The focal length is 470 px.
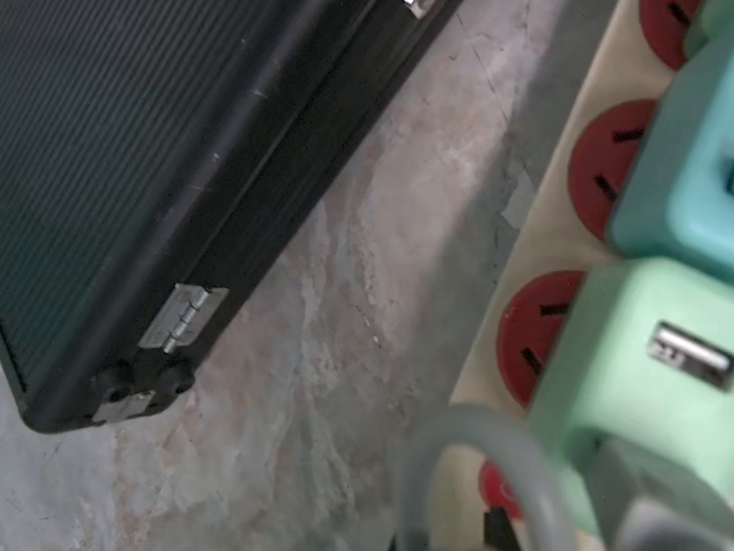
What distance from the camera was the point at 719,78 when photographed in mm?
71

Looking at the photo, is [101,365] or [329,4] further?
[101,365]

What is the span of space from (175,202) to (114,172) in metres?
0.035

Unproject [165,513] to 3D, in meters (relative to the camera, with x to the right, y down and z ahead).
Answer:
(-0.097, 0.111, 0.263)

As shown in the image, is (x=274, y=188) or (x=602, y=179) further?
(x=274, y=188)

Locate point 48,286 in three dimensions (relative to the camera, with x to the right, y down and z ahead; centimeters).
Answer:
(-12.2, 0.3, 21.4)

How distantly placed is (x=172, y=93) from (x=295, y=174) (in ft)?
0.157

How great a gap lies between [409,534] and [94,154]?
0.611 ft

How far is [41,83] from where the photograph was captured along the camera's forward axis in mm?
229

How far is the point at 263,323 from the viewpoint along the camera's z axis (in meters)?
0.234

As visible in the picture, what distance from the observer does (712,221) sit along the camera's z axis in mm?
69

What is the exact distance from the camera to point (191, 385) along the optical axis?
0.774 feet

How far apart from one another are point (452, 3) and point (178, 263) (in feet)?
0.452

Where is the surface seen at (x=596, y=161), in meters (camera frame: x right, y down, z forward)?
(0.059, -0.027, 0.111)

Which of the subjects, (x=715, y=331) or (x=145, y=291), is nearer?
(x=715, y=331)

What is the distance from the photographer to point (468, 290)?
0.570ft

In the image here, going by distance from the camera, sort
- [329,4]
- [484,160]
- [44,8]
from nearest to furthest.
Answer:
[329,4]
[484,160]
[44,8]

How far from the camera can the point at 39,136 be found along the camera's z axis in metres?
0.227

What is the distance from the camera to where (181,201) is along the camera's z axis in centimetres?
17.6

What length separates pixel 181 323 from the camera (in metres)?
0.211

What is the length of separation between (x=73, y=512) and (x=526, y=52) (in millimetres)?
333

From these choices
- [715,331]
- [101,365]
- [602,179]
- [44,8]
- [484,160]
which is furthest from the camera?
[44,8]

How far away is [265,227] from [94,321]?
0.067 meters
